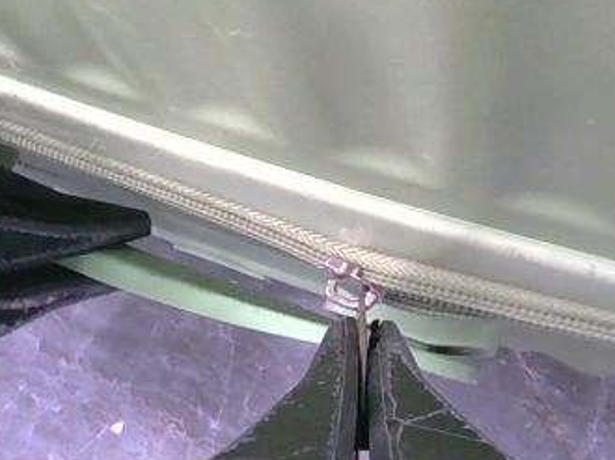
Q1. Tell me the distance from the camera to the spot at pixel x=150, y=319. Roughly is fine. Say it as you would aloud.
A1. thirty-one centimetres

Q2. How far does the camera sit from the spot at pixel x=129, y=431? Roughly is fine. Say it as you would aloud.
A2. twenty-nine centimetres

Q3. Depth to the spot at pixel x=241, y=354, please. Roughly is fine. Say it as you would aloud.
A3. twenty-nine centimetres

